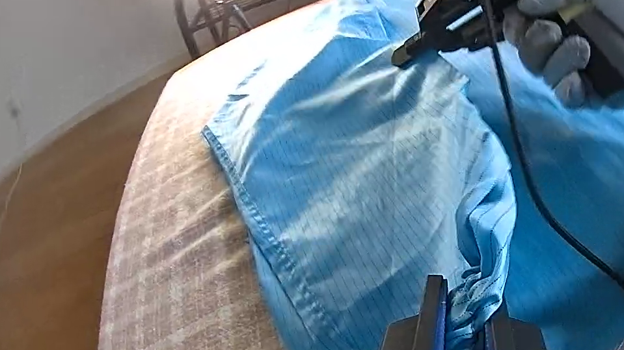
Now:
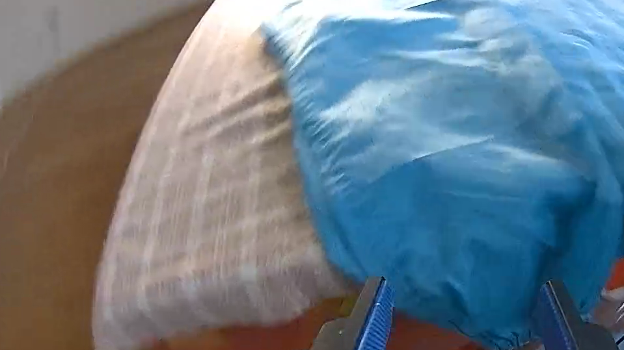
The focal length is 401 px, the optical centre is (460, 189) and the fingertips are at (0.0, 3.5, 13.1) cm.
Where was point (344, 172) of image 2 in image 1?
[316, 301]
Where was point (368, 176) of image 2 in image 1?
[341, 303]
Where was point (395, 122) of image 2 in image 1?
[357, 235]
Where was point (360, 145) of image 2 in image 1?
[327, 269]
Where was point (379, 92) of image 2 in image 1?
[333, 196]
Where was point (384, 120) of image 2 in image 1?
[347, 234]
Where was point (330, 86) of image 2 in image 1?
[282, 200]
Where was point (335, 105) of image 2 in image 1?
[292, 223]
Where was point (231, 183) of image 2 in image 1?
[204, 317]
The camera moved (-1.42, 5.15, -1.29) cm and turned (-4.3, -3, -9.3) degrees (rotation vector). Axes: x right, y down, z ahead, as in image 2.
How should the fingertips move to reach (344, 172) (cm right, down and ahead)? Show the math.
Match in image 1: (316, 301)
Lens distortion: too large to triangulate
Depth by eye ≈ 26.4 cm
Right of the camera ≈ -7.8 cm
Down from the camera ≈ -1.2 cm
From the fingertips = (right, down, depth) − fingertips = (-7.8, -1.2, 26.4) − (0.0, 3.5, 13.1) = (-7.8, -4.7, 13.3) cm
Would closing now pinch that exact spot? no
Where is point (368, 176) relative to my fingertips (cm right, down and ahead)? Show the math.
Match in image 1: (341, 303)
Lens distortion: too large to triangulate
Depth by eye ≈ 25.8 cm
Right of the camera = (x − centre x) × depth / focal length = (368 − 460) × 25.8 / 401 = -5.9 cm
Down from the camera = (y − centre y) × depth / focal length = (176 − 189) × 25.8 / 401 = -0.8 cm
From the fingertips = (right, down, depth) − fingertips = (-5.9, -0.8, 25.8) − (0.0, 3.5, 13.1) = (-5.9, -4.3, 12.7) cm
Would closing now pinch that exact spot? no
